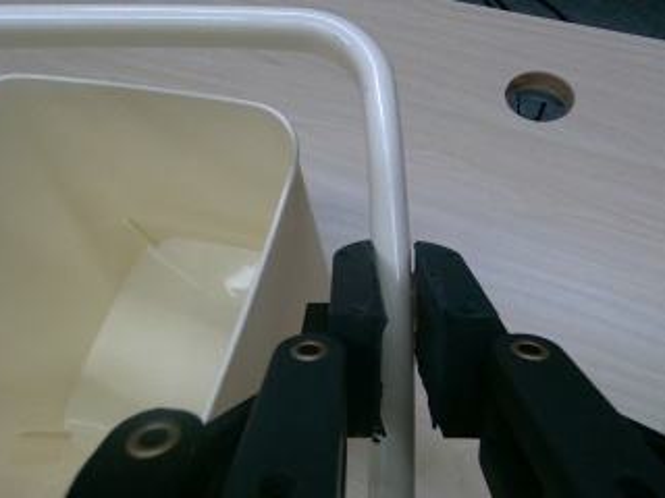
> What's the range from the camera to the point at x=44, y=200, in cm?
24.2 centimetres
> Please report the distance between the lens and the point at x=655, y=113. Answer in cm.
30.9 centimetres
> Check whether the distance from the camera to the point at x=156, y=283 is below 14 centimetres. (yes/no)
no
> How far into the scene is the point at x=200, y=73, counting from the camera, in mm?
390 millimetres
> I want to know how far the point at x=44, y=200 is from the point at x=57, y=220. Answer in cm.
1.4 centimetres
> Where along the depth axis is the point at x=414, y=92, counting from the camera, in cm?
34.9 centimetres
